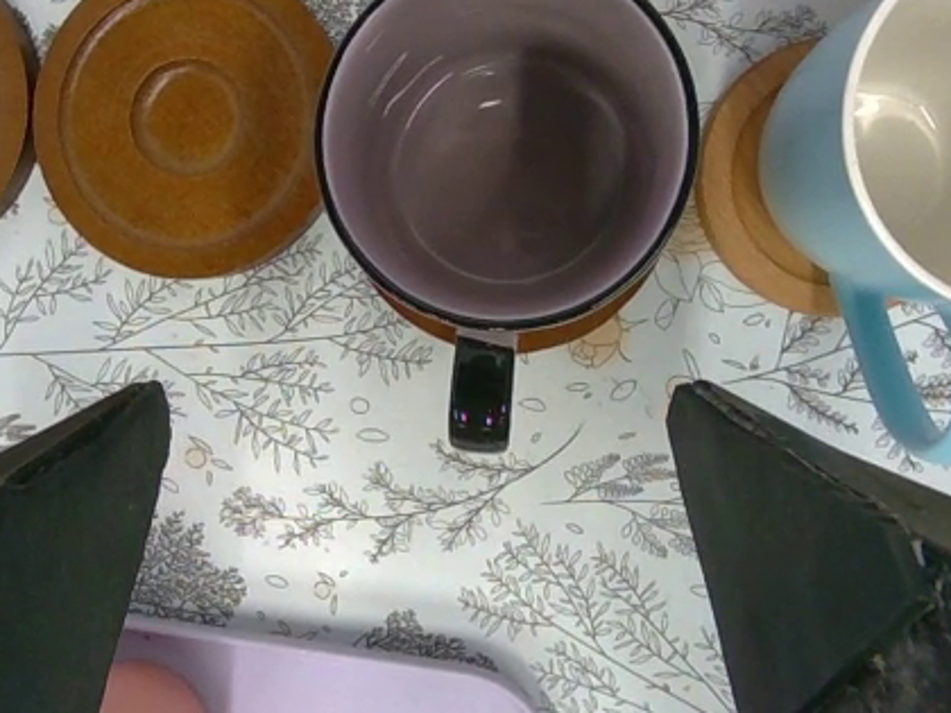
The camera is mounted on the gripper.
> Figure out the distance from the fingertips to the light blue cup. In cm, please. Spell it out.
twenty-one centimetres
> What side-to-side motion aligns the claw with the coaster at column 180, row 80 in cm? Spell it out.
left eight centimetres
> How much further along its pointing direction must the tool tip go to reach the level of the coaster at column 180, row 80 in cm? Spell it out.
seventeen centimetres
